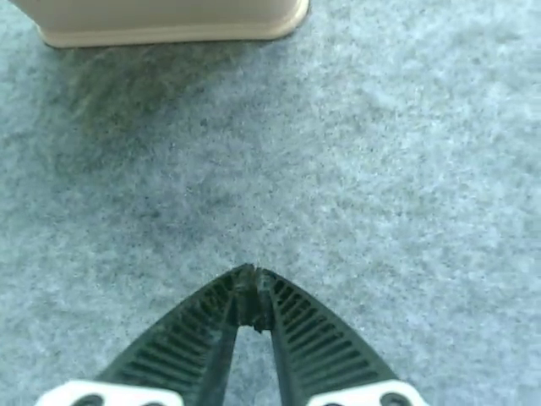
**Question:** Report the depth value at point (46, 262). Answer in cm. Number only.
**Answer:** 16.7

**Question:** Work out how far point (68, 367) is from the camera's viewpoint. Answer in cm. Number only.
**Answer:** 15.3

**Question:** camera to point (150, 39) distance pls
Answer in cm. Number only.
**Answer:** 18.8

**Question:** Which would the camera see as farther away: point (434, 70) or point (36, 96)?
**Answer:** point (36, 96)

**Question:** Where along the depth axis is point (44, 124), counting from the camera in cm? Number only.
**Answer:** 18.7

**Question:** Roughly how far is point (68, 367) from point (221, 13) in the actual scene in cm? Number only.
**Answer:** 16.3

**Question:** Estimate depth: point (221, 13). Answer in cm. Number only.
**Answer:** 17.2

